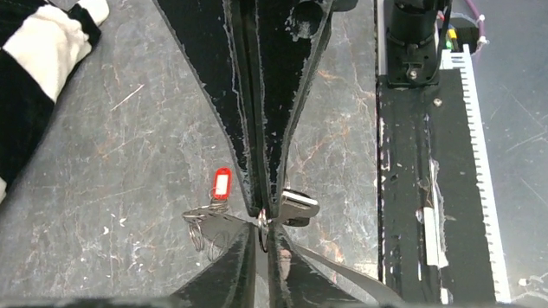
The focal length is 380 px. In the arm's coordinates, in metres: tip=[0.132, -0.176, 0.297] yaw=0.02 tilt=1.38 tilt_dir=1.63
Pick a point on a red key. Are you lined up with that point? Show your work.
Red key: pixel (220, 184)
Going straight down, the gripper lands at: (260, 231)
Error right in the picture ≈ -0.109 m
Error up in the picture ≈ 0.182 m
Picture right, in the arm's axes = (cos(yaw), sin(yaw)) = (cos(0.02), sin(0.02)) = (1.000, 0.020)
Picture up, in the arm's axes = (-sin(yaw), cos(yaw)) = (-0.020, 1.000)
Move = error right × picture right + error up × picture up = -0.109 × (1.000, 0.020) + 0.182 × (-0.020, 1.000) = (-0.113, 0.180) m
Goal = tip + move = (0.132, -0.176) + (-0.113, 0.180) = (0.019, 0.004) m
Length of the move = √((-0.113)² + 0.180²) = 0.213 m
Lined up (within 0.02 m)? 0.213 ≥ 0.02, so no
